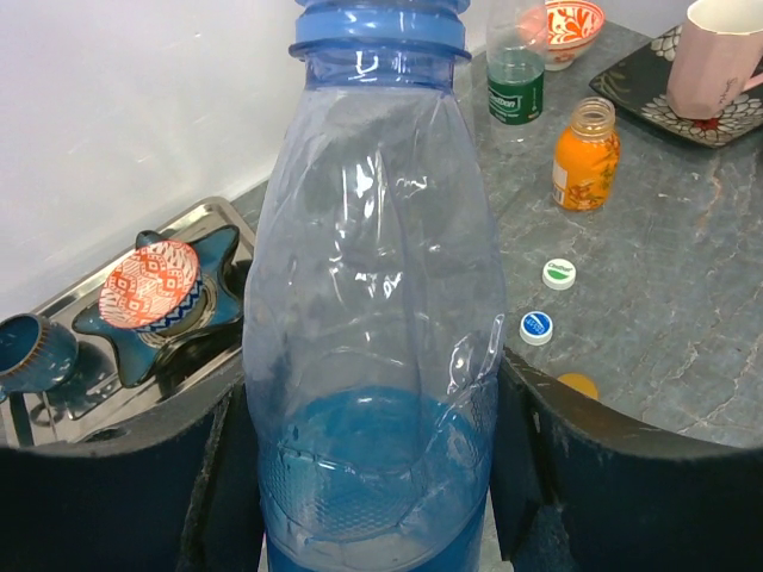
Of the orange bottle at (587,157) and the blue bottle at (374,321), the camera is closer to the blue bottle.
